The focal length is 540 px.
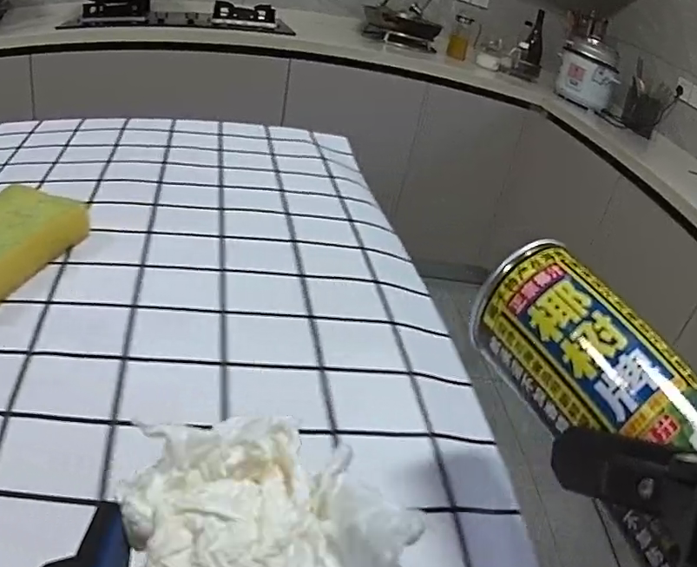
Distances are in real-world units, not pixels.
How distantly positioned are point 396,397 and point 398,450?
0.104 ft

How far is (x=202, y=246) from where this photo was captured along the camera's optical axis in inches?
12.41

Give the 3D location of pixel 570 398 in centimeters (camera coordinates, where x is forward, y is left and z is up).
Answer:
(15.0, -7.0, -3.1)

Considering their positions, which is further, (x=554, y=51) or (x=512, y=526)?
(x=554, y=51)

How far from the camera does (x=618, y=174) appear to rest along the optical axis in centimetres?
136.8

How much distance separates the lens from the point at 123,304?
253 mm

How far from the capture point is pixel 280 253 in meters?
0.326

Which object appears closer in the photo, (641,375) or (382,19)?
(641,375)

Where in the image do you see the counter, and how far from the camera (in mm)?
(25, 416), 181 mm

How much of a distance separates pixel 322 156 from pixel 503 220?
1.587 metres

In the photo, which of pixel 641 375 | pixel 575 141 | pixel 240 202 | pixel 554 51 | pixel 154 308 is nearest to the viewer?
pixel 641 375

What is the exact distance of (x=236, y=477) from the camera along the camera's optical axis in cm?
10.2

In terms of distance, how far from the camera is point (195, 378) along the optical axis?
224mm

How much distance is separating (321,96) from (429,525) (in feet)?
5.084

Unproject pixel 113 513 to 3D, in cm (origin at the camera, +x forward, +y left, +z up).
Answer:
(9.4, 4.8, -4.7)

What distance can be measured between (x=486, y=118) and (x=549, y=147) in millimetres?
227

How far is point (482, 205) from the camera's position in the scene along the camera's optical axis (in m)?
1.922

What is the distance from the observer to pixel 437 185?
184.5cm
